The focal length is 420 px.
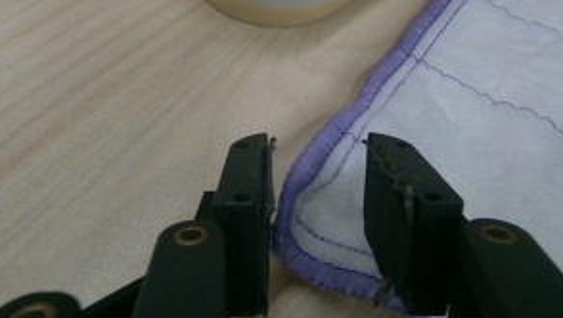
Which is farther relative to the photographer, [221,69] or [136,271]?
[221,69]

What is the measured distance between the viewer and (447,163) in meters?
0.131

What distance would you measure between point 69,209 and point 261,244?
2.66 inches

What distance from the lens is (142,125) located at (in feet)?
0.417

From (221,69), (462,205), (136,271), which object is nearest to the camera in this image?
(462,205)

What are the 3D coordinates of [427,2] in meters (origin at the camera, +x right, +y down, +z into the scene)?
(0.057, -0.061, 0.158)

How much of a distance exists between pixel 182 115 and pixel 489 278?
0.319 feet

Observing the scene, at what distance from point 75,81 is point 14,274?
5.9 cm

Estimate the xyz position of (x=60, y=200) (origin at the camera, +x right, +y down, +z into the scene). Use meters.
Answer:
(-0.061, 0.011, 0.116)

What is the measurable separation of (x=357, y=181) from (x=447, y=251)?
0.040m

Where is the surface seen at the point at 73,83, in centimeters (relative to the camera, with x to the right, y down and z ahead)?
(-6.5, -2.4, 13.0)

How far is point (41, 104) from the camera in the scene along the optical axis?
0.414 ft

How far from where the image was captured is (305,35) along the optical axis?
14.6 cm

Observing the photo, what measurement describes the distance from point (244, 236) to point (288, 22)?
9.3cm

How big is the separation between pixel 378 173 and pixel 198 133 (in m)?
0.061

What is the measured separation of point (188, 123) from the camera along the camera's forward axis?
0.423 ft

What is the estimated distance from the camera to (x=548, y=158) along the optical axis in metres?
0.137

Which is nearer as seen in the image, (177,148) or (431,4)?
(177,148)

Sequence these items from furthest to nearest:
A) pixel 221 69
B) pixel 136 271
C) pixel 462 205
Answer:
1. pixel 221 69
2. pixel 136 271
3. pixel 462 205

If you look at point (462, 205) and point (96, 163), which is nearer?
point (462, 205)

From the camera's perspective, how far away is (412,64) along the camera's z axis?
0.144 metres

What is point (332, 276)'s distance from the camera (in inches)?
4.51

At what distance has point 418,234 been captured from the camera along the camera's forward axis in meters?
0.074
